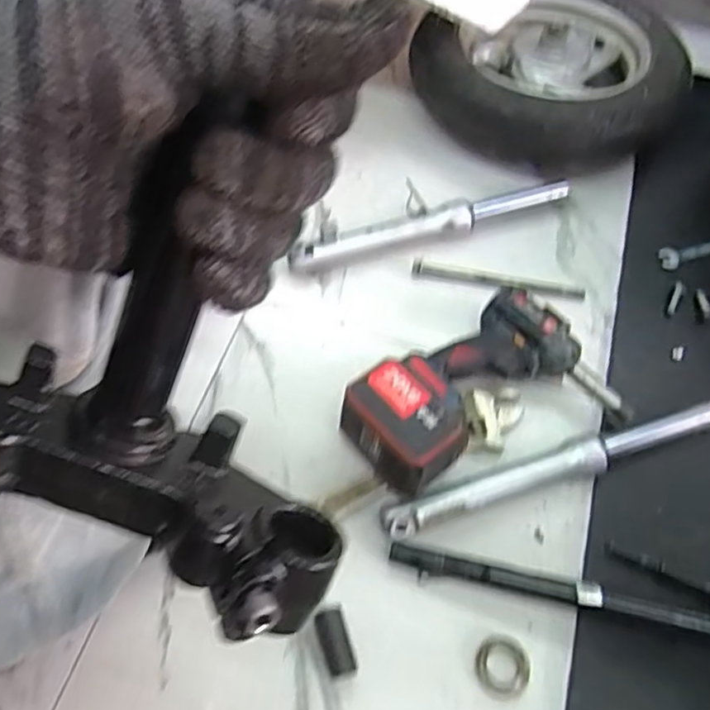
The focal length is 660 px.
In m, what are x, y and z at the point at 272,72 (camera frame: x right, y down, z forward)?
(-0.022, -0.074, 0.171)

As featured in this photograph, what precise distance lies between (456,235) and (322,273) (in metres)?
0.18

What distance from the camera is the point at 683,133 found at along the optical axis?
89.2 cm

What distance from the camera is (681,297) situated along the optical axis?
31.86 inches

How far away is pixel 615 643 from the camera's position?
24.37 inches

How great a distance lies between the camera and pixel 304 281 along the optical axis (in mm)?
822

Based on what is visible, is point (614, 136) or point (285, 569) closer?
point (285, 569)

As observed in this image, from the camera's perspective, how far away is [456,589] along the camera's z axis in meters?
0.65

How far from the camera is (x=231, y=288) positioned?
0.22 meters

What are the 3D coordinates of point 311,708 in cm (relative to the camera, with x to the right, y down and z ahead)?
(-3.9, 31.4, 59.4)

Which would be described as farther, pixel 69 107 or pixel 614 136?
pixel 614 136

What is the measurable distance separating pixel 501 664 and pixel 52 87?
1.992 ft

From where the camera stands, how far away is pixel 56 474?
0.24m

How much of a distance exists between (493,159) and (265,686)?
71.5 cm

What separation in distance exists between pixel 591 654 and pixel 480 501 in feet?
0.54

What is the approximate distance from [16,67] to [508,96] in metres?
0.80

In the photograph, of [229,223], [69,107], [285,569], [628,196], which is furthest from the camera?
[628,196]

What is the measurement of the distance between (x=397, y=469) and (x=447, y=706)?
21.5 centimetres

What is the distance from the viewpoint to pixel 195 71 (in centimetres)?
17.2

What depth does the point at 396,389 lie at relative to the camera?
0.65 metres

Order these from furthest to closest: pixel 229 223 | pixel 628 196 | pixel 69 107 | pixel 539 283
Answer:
pixel 628 196 → pixel 539 283 → pixel 229 223 → pixel 69 107

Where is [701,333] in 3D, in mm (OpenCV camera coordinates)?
(407, -26, 793)

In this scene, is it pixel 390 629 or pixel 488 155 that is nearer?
pixel 390 629
